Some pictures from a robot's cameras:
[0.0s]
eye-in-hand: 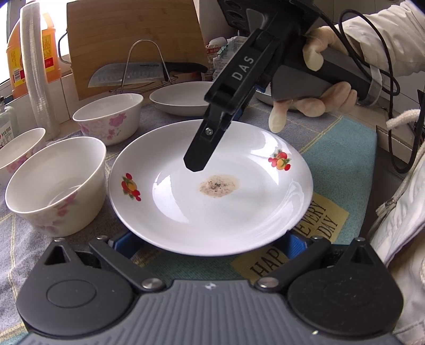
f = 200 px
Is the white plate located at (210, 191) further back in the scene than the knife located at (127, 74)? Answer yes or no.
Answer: no
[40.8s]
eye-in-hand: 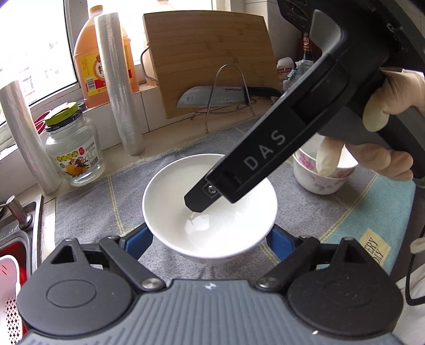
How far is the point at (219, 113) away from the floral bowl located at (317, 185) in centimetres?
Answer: roughly 34.7 centimetres
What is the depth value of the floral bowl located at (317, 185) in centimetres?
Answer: roughly 24.8 centimetres
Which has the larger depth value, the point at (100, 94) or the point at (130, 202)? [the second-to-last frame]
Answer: the point at (100, 94)
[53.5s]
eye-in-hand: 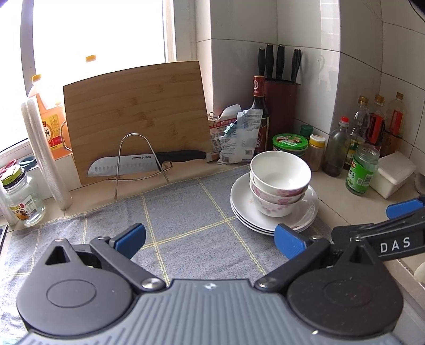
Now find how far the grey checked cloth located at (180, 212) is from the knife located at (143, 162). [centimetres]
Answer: roughly 15.0 centimetres
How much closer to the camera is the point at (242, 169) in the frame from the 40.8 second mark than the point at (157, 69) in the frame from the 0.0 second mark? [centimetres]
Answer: 31.3 centimetres
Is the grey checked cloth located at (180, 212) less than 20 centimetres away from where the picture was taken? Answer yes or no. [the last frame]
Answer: no
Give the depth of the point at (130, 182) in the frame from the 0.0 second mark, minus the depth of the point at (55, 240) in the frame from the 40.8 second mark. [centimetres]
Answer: -5.4 centimetres
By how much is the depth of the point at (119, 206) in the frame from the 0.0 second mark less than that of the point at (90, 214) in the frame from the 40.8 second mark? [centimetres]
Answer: 13.7 centimetres
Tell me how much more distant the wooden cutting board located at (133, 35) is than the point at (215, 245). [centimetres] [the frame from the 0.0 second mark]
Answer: roughly 20.5 centimetres
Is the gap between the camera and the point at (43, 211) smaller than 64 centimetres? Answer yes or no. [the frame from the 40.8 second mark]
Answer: yes
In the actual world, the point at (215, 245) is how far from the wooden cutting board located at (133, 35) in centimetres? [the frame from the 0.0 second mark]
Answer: roughly 45.4 centimetres
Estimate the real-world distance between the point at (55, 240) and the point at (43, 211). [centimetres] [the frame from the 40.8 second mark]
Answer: roughly 10.1 centimetres
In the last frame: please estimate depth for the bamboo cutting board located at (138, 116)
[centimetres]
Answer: roughly 42.8 centimetres
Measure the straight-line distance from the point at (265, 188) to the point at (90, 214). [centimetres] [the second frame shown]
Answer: roughly 26.3 centimetres
